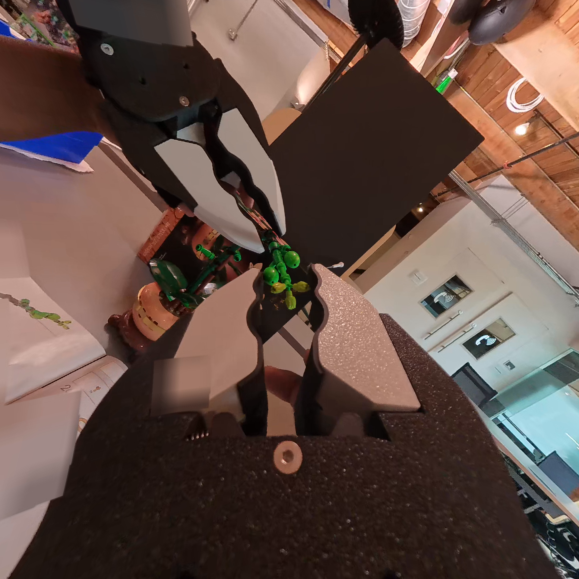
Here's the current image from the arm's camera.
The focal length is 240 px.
### i need the depth for the surface at 545,51
I need it in metres. A rough figure will do. Format: JSON
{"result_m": 2.1}

### Of the surface at 369,410 and the surface at 479,340, which sits deeper in the scene? Format: JSON
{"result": "surface at 479,340"}

### How far is the surface at 270,354 from where the picture was taken, in metres? A rough figure will do. Format: JSON
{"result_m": 0.5}

### In this picture, how far from the camera is the surface at 497,411, in metres? A rough figure will do. Format: JSON
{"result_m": 4.4}

### how far is the surface at 545,51 from the surface at 369,410 in real life
I need it in metres. A rough figure will do. Format: JSON
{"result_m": 3.7}

### How far into the scene is the surface at 553,316, counting from the camera, in metres? A rough figure will do. Format: JSON
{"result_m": 4.2}

### What's the straight distance from the surface at 293,300 over to the surface at 497,411, in metres? A rough figure will do. Format: JSON
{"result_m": 6.1}

